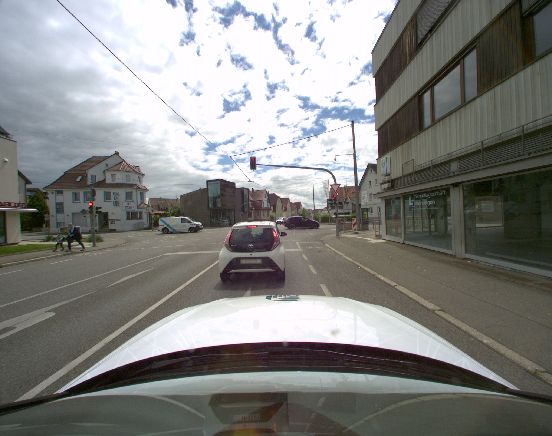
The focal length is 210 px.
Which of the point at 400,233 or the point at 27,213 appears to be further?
the point at 27,213

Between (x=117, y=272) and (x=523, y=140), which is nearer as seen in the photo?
(x=523, y=140)

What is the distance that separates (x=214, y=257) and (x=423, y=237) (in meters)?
9.68

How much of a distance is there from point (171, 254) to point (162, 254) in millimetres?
369

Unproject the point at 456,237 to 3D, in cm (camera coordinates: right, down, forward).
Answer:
(564, 64, 660)

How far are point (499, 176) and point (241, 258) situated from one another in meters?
6.71

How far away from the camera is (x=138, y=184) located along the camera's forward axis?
37.2 meters

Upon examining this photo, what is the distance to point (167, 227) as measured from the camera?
24835mm

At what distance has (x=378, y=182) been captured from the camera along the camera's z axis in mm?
11623

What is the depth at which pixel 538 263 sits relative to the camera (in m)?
4.60

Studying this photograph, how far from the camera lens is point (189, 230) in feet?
82.5

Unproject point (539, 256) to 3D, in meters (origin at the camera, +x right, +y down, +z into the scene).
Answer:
(6.99, 1.04, 5.55)

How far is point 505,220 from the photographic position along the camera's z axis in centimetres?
916

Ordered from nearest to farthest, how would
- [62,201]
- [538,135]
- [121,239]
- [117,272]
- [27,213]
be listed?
1. [538,135]
2. [117,272]
3. [27,213]
4. [121,239]
5. [62,201]

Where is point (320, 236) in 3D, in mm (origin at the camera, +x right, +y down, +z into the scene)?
(3270, 1584, 16781)

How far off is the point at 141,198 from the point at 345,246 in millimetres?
40137

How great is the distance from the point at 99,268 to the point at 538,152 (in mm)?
12532

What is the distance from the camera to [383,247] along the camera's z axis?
9.02m

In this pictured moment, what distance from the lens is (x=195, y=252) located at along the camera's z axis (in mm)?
9962

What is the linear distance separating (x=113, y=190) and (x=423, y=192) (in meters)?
42.7

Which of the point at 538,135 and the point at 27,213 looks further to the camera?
the point at 27,213

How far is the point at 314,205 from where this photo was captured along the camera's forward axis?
57.7 m

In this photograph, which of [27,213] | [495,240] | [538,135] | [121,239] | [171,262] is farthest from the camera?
[121,239]
